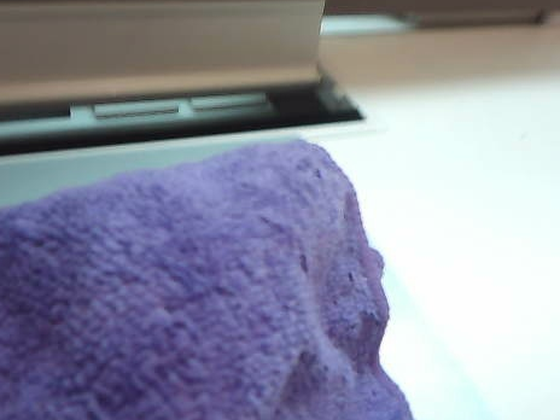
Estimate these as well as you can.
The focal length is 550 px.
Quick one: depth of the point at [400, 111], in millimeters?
456
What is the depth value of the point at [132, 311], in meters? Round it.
0.10
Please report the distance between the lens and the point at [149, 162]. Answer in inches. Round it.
13
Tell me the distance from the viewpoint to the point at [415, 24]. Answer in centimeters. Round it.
60
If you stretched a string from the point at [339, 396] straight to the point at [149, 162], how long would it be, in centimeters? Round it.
22
